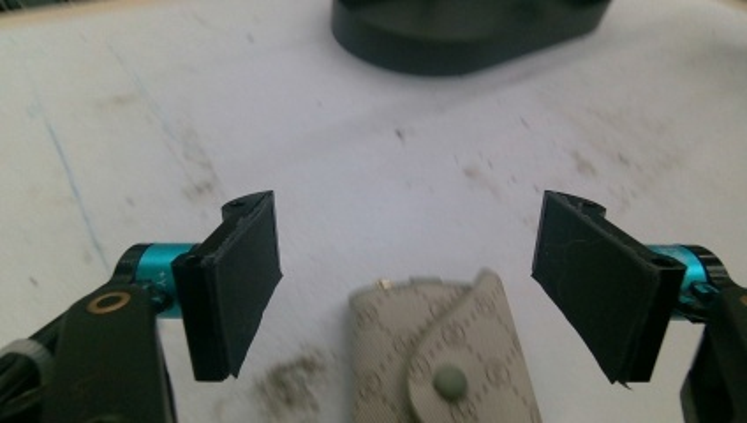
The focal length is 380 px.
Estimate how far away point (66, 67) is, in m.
0.258
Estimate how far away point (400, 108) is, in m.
0.260
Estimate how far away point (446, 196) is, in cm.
21.3
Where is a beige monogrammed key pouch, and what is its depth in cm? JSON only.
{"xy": [443, 374], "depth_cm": 13.2}
